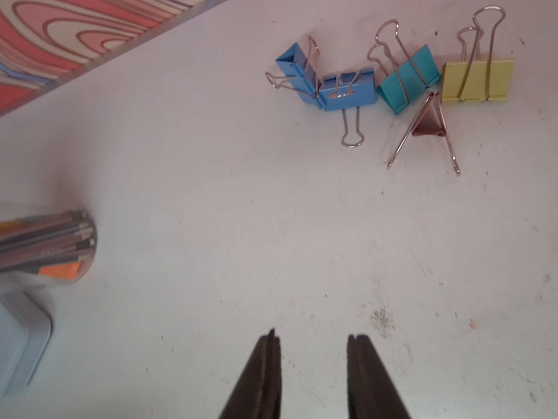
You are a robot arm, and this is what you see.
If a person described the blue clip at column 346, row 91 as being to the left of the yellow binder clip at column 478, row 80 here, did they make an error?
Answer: no
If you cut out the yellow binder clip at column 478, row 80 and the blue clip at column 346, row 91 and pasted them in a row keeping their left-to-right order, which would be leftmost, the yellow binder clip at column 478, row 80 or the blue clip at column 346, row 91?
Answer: the blue clip
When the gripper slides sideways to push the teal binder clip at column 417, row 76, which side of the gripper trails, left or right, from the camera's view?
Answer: left
